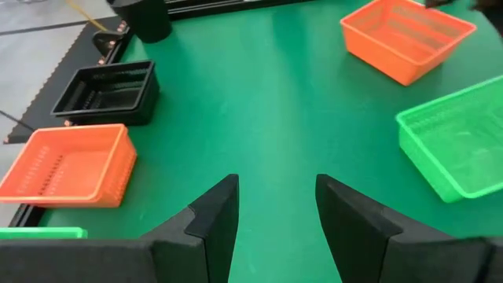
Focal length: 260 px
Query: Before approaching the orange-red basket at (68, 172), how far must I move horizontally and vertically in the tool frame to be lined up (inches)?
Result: Left: 12.1 in, down: 5.0 in
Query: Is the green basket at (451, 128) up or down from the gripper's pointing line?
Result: Down
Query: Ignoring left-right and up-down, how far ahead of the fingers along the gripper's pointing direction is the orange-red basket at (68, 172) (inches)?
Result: 10.5 in
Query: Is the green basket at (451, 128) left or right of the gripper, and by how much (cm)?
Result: Right: 25.5 cm
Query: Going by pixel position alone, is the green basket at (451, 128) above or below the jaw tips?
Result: Above
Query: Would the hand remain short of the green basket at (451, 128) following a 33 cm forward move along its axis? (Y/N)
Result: N
